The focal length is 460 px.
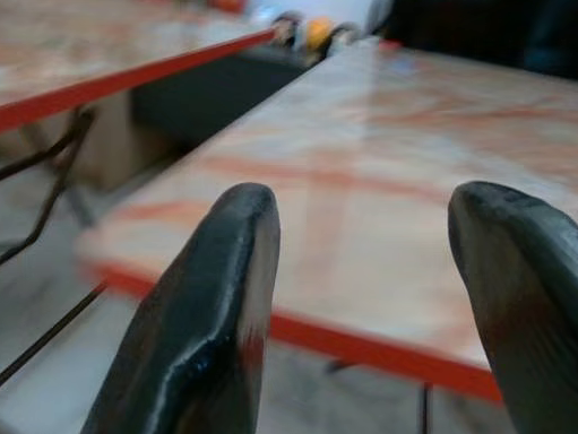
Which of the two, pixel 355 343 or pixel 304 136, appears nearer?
pixel 355 343

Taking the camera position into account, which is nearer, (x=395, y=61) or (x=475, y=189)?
(x=475, y=189)

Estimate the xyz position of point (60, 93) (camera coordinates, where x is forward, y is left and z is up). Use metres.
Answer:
(0.407, 0.200, 0.108)

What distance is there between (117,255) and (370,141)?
24.4 cm

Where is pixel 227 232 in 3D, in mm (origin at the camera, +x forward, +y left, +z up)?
(72, 10, -2)

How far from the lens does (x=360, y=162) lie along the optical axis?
327 mm

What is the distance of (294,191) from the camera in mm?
267

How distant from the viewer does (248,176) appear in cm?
27.8

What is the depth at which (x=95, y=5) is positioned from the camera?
103.8 cm

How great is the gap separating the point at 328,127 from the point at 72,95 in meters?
0.234

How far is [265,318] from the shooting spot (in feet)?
0.254

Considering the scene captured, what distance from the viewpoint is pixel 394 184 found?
11.50 inches

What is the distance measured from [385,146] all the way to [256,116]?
0.117 metres

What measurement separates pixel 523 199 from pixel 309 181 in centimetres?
20.7

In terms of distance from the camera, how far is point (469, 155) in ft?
1.221

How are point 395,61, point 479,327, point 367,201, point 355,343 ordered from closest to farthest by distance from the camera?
point 479,327
point 355,343
point 367,201
point 395,61

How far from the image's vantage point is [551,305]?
61mm

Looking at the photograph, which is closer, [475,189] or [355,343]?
[475,189]

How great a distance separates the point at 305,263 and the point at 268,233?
0.113m

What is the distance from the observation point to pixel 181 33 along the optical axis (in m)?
0.812

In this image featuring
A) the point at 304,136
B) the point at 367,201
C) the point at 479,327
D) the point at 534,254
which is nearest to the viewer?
the point at 534,254

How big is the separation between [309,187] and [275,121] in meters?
0.141

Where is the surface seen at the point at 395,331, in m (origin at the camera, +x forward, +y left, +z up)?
(0.163, -0.039, -0.042)
